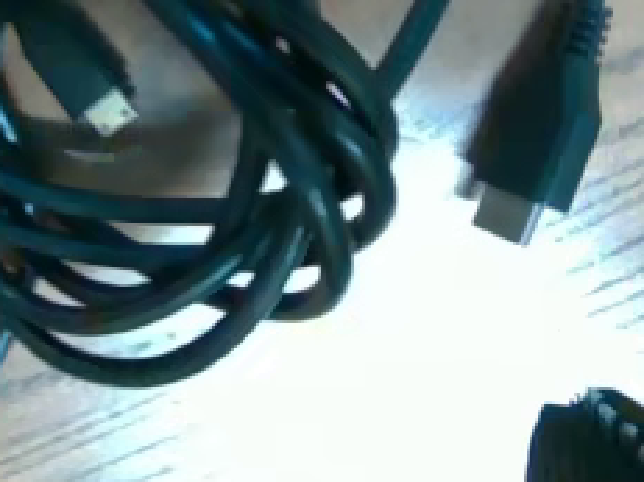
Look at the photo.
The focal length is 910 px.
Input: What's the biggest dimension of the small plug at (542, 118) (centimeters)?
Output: I'd put the small plug at (542, 118) at 5.1 centimeters.
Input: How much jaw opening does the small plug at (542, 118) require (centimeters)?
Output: I'd put it at 2.4 centimeters.
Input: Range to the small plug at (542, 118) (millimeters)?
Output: 188 millimeters, roughly.
